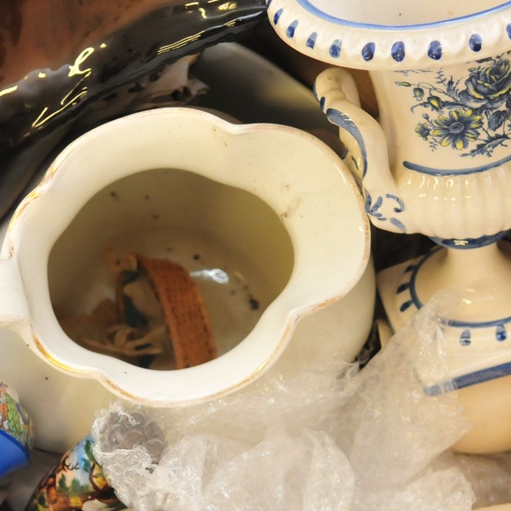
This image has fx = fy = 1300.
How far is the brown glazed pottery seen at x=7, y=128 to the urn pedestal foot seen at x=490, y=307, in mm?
Looks like 275 mm.

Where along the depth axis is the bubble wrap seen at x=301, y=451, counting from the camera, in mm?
Somewhere near 695 mm.

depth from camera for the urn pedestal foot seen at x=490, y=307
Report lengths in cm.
Roughly 69.0 cm from the viewpoint.

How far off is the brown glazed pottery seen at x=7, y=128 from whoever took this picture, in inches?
About 27.6 in from the camera.

